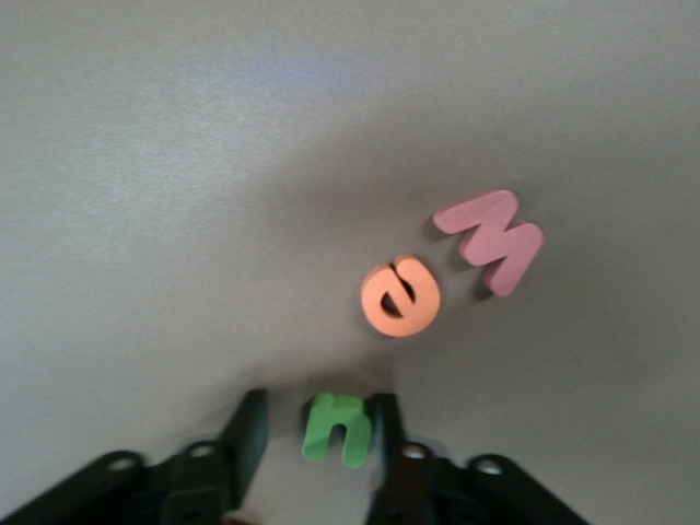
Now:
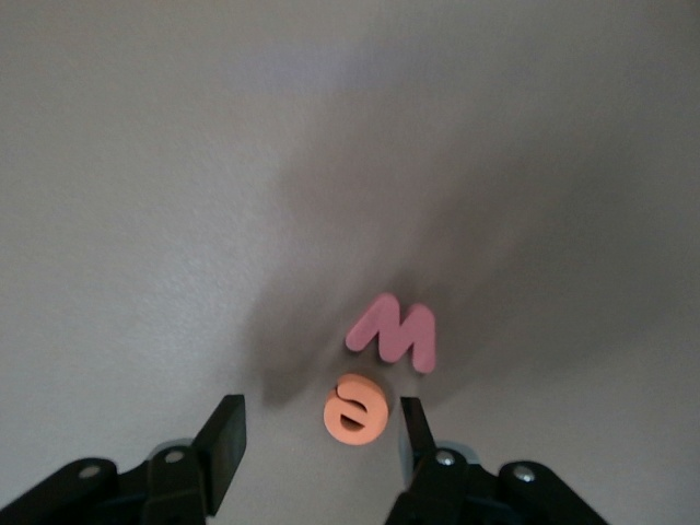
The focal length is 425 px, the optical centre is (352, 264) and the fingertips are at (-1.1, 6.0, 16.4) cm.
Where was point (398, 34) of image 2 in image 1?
out of view
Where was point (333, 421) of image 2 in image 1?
[374, 297]
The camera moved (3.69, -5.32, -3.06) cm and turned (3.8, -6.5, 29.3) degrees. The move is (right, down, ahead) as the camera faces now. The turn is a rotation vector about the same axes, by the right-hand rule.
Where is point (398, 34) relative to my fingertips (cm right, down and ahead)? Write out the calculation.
Match in image 1: out of view, so can't triangulate
Estimated depth ≈ 15.5 cm
Right of the camera = (x − centre x) × depth / focal length = (398 − 352) × 15.5 / 425 = 1.7 cm
Down from the camera = (y − centre y) × depth / focal length = (34 − 264) × 15.5 / 425 = -8.4 cm
From the fingertips = (right, down, depth) − fingertips = (1.7, -8.4, 15.5) − (-1.1, 6.0, 16.4) = (2.8, -14.4, -0.9) cm
Between the fingers? no
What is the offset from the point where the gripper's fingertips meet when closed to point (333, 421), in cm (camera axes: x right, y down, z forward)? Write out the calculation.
Match in image 1: (374, 297)
Lens distortion: small
Corrected for the turn = (374, 297) rotated by (-3.8, 6.5, -29.3) degrees = (442, 297)
Disparity in y = 297 − 421 = -124 px
Pixels from centre = 297 − 264 = 33 px
Depth = (focal length × move down − pixels from centre × move ahead) / disparity = (425 × (-5.32) − 33 × (-3.06)) / (-124) = (-2261 − (-100.98)) / (-124) = -2160.02 / (-124) = 17.4 cm
Right of the camera = (x − centre x) × depth / focal length = (333 − 352) × 17.4 / 425 = -0.8 cm
Down from the camera = (y − centre y) × depth / focal length = (421 − 264) × 17.4 / 425 = 6.4 cm
From the fingertips = (right, down, depth) − fingertips = (-0.8, 6.4, 17.4) − (-1.1, 6.0, 16.4) = (0.3, 0.4, 1.0) cm
Between the fingers? maybe
